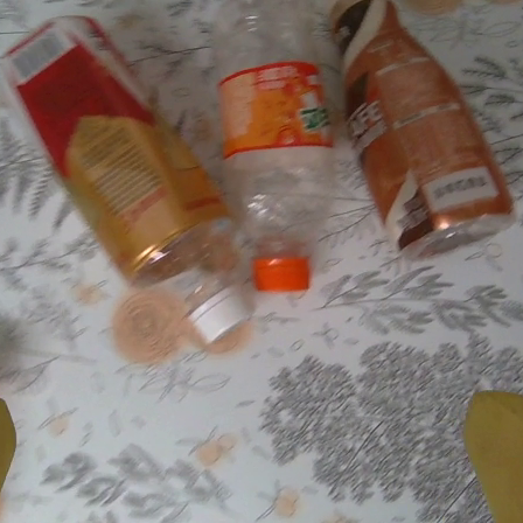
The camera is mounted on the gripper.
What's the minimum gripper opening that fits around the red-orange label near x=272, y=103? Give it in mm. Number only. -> 51
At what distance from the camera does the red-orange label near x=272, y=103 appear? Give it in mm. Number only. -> 220
